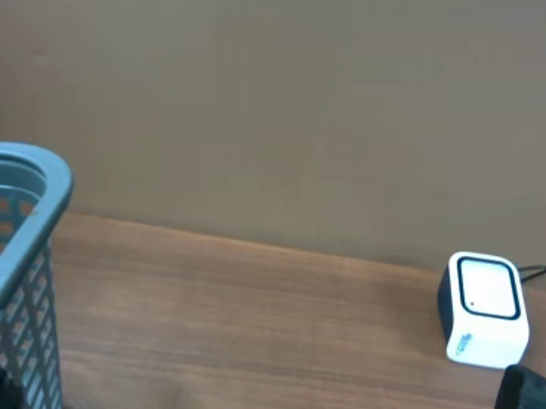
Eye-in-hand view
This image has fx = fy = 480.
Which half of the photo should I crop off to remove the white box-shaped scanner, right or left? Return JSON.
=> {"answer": "right"}
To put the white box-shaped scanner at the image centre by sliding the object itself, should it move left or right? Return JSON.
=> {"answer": "left"}
